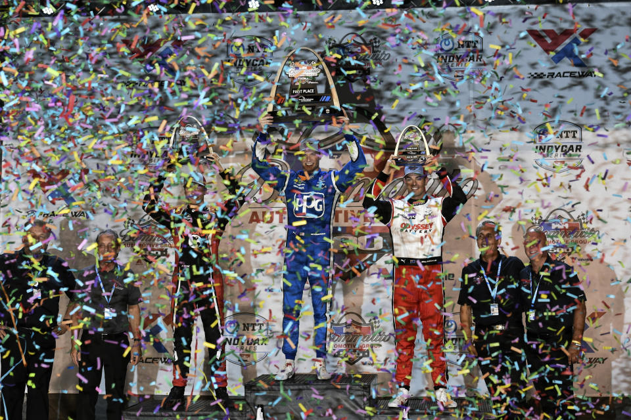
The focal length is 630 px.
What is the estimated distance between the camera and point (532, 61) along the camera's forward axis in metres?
5.71

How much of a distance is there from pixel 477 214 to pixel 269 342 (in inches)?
86.7

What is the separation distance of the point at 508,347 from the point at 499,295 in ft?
1.33

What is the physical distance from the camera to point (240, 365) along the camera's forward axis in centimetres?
571

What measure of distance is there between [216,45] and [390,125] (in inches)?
70.5

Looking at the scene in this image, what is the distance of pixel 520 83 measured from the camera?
571 centimetres

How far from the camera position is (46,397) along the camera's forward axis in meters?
5.20

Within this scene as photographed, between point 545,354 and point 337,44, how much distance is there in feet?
10.6

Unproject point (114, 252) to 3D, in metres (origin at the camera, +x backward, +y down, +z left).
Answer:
(-5.30, 0.36, 1.69)

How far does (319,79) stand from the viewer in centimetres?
573

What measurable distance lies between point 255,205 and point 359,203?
959 mm

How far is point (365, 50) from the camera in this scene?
582cm

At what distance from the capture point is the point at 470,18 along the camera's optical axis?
577 centimetres

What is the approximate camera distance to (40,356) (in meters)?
5.16

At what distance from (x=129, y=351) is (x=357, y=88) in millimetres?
3064

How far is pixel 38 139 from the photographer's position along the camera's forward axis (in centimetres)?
604

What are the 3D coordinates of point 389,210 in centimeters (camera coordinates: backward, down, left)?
(-526, 0, -62)

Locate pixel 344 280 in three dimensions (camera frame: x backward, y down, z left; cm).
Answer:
(-567, 64, -26)
